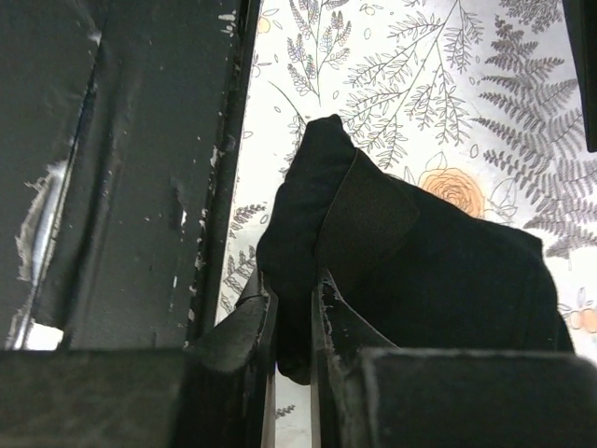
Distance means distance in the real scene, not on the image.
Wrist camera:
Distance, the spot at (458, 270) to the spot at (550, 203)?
about 8.5 centimeters
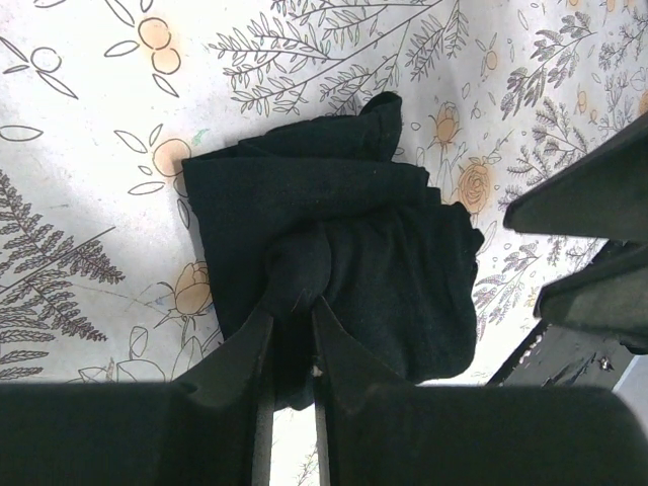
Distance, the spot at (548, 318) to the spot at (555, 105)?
about 17.7 centimeters
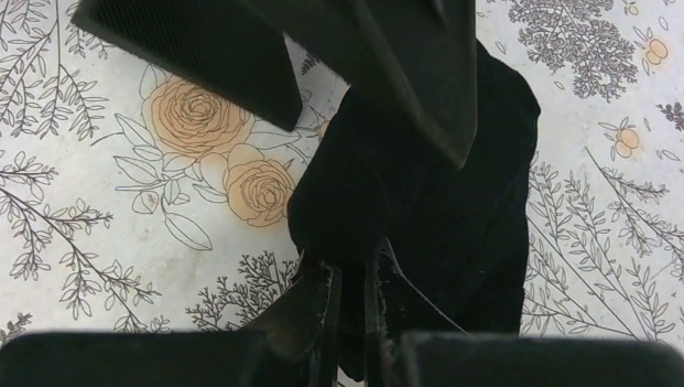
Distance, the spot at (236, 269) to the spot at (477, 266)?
about 8.5 centimeters
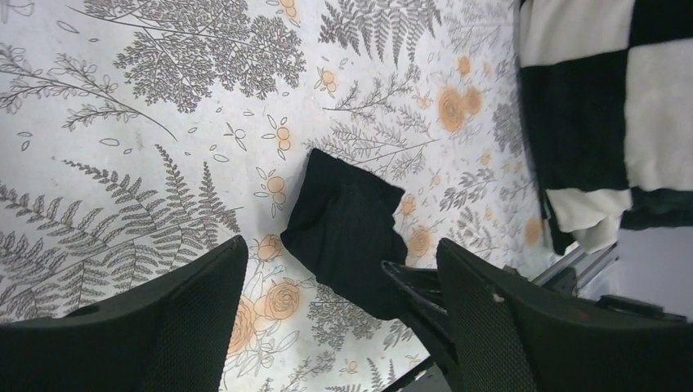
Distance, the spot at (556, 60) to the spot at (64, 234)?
about 48.5 centimeters
